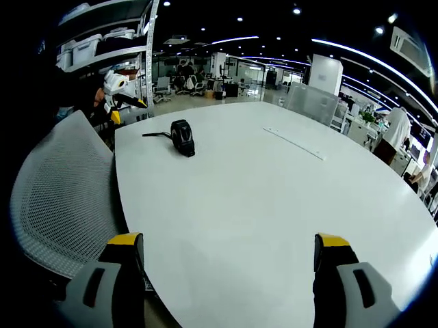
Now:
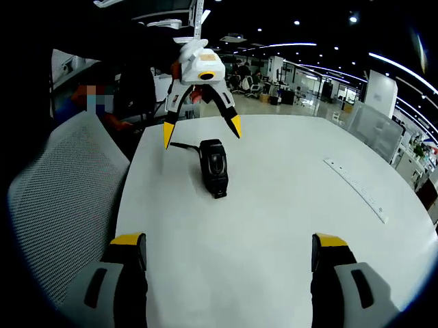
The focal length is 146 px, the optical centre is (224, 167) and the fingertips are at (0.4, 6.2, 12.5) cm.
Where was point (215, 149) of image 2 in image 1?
[183, 124]
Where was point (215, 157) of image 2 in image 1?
[184, 128]
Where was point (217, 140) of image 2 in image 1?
[184, 120]
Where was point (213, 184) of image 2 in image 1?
[184, 147]
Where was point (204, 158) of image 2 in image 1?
[177, 131]
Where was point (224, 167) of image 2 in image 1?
[191, 136]
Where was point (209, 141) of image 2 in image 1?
[178, 121]
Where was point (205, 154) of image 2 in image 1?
[177, 129]
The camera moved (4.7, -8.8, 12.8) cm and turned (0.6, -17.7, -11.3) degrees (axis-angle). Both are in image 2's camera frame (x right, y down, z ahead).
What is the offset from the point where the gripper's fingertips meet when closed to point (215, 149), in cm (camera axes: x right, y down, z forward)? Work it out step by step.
In image 1: (183, 124)
Lens distortion: too large to triangulate
Estimated depth ≈ 26.1 cm
Right of the camera ≈ -1.6 cm
Down from the camera ≈ -3.4 cm
Offset = (right, down, depth) - fingertips = (-1.6, -3.4, 26.1) - (0.4, 6.2, 12.5) = (-2.0, -9.6, 13.6) cm
Between the fingers? no
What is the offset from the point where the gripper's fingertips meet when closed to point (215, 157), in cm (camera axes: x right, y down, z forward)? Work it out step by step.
In image 1: (184, 128)
Lens distortion: too large to triangulate
Estimated depth ≈ 25.7 cm
Right of the camera = (x - centre x) · depth / focal length = (215 - 224) · 25.7 / 146 = -1.6 cm
Down from the camera = (y - centre y) · depth / focal length = (157 - 167) · 25.7 / 146 = -1.8 cm
Offset = (right, down, depth) - fingertips = (-1.6, -1.8, 25.7) - (0.4, 6.2, 12.5) = (-2.0, -8.0, 13.2) cm
Between the fingers? no
